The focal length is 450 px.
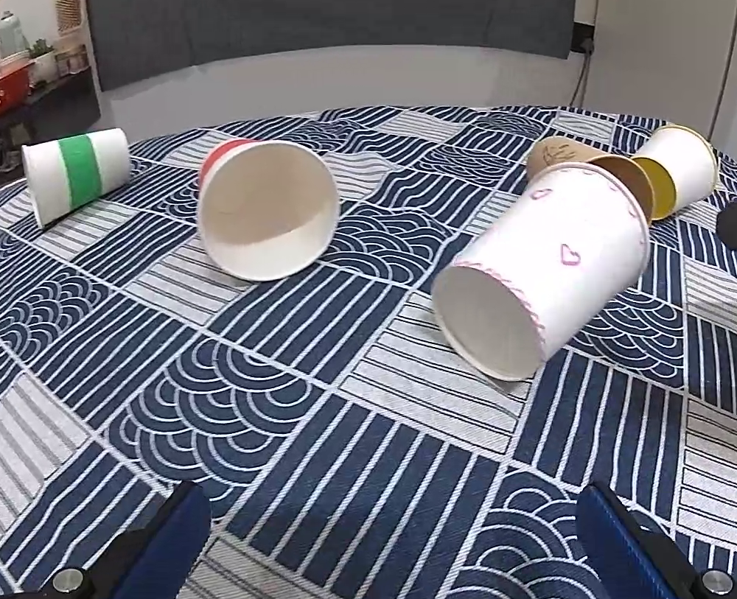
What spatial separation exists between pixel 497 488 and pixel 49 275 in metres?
0.30

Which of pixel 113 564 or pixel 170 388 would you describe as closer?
pixel 113 564

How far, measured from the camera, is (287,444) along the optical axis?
6.32 inches

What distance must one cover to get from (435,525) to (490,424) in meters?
0.05

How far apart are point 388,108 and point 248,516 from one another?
0.46 metres

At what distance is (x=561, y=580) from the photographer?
0.12 m

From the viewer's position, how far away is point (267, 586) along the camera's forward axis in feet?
0.39

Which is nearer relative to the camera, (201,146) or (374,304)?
(374,304)

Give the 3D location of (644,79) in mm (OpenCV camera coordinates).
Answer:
(625, -541, 829)

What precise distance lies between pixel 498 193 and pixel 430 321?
157mm

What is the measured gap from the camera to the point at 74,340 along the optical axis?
205 millimetres

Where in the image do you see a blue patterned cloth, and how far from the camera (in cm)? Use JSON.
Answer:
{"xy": [260, 410], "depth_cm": 17.3}

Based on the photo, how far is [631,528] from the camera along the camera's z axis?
0.08 m

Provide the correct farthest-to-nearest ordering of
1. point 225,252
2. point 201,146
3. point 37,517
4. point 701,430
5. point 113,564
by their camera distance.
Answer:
1. point 201,146
2. point 225,252
3. point 701,430
4. point 37,517
5. point 113,564

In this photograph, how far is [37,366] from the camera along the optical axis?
0.19 m

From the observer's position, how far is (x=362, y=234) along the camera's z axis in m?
0.27

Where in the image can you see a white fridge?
(710,12)

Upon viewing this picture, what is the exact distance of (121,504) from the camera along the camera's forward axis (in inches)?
5.42

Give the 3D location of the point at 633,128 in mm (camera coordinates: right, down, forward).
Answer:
(328, -229, 477)
